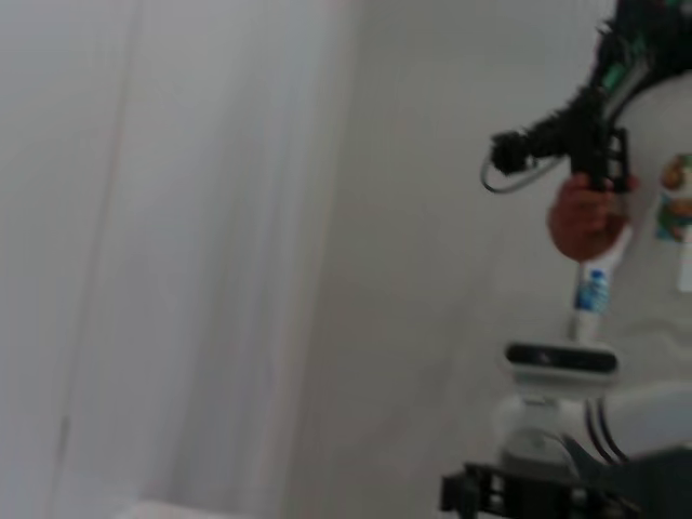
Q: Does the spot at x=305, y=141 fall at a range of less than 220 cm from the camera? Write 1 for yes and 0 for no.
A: 1
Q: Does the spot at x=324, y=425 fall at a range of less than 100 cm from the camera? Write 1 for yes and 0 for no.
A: 0
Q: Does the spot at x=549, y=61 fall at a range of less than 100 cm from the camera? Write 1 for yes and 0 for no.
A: 0
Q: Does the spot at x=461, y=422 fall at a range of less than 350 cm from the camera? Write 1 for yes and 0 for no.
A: 1
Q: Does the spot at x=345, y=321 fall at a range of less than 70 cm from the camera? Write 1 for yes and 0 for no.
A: 0
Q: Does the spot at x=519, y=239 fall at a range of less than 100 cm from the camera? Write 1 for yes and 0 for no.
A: 0
